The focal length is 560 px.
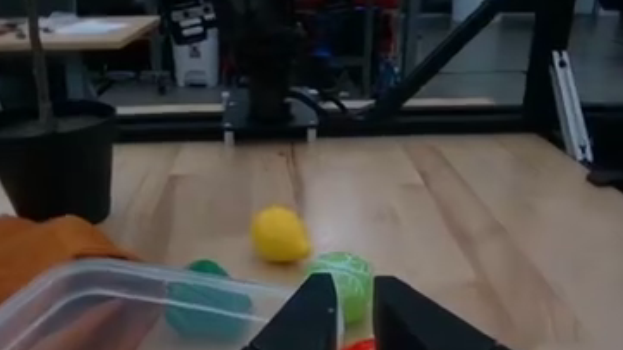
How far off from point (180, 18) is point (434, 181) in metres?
0.312

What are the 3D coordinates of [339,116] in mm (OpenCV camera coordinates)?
(37, -78, 759)

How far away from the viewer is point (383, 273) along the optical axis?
1.431 feet

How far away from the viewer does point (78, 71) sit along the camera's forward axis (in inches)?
93.31

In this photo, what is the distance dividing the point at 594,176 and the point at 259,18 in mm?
393

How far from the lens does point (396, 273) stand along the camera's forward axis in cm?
43.7

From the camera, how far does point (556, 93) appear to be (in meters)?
0.736

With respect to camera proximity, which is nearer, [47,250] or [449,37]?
[47,250]

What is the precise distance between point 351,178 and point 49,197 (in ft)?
1.003

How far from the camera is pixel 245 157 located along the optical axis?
2.234 feet

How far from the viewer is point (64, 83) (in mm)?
2353

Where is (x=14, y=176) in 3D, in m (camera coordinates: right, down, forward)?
(-0.248, 0.002, 0.462)

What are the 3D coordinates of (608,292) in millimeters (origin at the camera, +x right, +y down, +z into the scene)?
(220, 87, 411)

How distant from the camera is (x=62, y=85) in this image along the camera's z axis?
2.362m

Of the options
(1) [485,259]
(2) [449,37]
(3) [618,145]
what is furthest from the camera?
(3) [618,145]

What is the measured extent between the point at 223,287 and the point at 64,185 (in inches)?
9.66

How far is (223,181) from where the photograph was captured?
1.999 ft

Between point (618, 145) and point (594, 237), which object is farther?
point (618, 145)

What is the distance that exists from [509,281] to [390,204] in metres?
0.160

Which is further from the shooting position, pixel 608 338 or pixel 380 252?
pixel 380 252

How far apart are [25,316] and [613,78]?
161.68 inches

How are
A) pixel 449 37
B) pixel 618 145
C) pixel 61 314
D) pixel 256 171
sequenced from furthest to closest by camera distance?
pixel 618 145
pixel 449 37
pixel 256 171
pixel 61 314

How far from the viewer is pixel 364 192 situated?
58.3 cm
